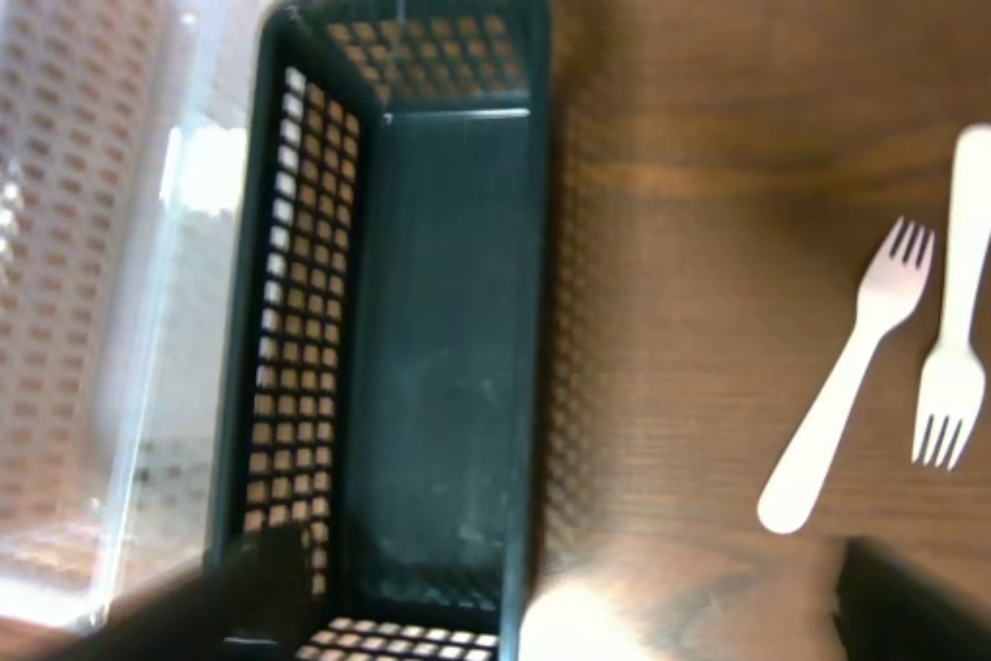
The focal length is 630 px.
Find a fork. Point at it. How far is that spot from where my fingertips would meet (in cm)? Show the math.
Where the fingertips would meet: pixel (566, 578), depth ≈ 9.5 cm
Fork: pixel (890, 290), depth ≈ 29.1 cm
Forward = object depth − fingertip depth = 29.1 − 9.5 = 19.6 cm
Right of the fingertips ≈ 15.0 cm
Down from the fingertips ≈ -6.1 cm
Total distance = √(forward² + right² + down²) = √(19.6² + 15.0² + (-6.1)²) = 25.4 cm
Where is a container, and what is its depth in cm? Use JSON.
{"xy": [381, 370], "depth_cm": 33.3}
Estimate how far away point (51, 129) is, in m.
0.329
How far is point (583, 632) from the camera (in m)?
0.305
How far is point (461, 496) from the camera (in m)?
0.319
